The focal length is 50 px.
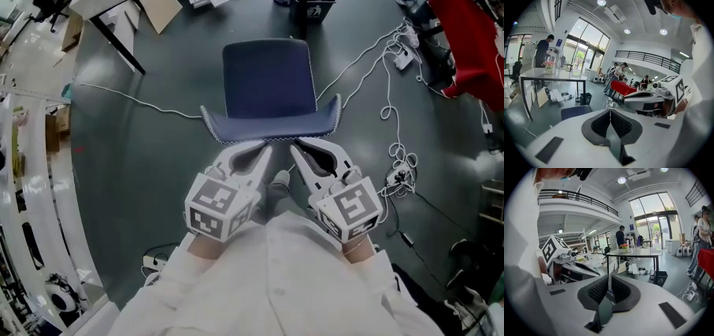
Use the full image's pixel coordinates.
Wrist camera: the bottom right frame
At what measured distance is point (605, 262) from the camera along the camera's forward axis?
306.0 cm

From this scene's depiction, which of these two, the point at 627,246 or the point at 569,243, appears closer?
the point at 627,246

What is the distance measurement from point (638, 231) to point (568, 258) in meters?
3.926

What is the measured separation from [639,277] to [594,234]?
242.89 inches

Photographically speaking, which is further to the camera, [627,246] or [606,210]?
[606,210]

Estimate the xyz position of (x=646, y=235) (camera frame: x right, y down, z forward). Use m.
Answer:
(2.814, -1.152, 3.149)

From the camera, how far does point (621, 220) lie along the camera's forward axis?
3681mm

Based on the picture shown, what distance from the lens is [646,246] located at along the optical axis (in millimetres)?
3237

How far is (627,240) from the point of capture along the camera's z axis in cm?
255.9

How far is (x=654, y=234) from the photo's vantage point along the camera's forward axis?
280.6cm

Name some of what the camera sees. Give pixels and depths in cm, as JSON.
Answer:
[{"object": "table", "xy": [635, 253], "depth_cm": 85.0}]

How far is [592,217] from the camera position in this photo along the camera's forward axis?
2089 millimetres

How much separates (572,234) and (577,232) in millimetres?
517

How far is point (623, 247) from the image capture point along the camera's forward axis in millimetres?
1032

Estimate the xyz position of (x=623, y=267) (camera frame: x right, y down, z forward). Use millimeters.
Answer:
(459, 583, 1554)

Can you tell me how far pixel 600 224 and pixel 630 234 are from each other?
2524 mm

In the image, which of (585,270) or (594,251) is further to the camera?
(594,251)

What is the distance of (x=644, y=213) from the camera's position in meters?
2.749
